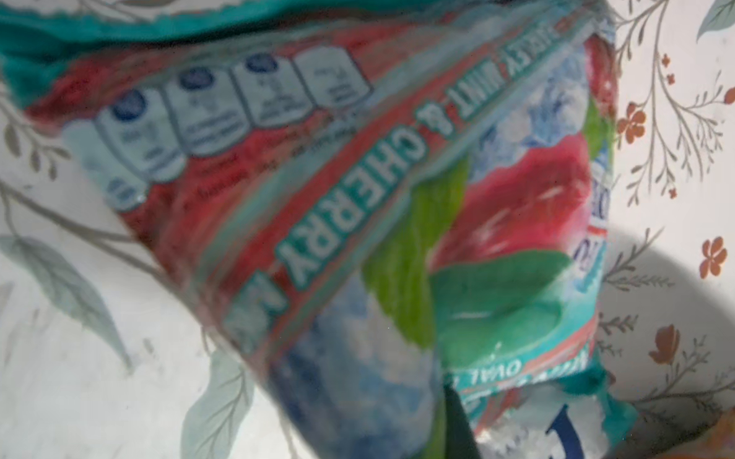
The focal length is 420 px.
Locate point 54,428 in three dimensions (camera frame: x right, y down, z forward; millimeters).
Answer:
(-76, 45, 119)

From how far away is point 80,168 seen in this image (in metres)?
0.108

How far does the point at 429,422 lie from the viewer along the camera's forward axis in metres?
0.071

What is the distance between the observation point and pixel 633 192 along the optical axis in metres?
0.145

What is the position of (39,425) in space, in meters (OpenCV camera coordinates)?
(-0.078, 0.043, 0.118)

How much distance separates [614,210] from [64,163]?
0.547 ft

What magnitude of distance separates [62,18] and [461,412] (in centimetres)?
12.0

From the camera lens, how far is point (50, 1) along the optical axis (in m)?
0.099

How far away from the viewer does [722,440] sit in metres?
0.139

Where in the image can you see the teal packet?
[338,193]

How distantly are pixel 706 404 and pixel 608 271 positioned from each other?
86 millimetres

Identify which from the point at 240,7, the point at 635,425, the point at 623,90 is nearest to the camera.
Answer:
the point at 240,7

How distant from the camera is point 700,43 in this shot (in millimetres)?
139

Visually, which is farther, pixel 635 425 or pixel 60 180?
pixel 635 425

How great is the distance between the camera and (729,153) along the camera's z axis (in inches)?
5.99

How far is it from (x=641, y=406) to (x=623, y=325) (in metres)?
0.037

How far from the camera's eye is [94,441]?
0.400ft

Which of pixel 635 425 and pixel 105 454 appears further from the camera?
pixel 635 425
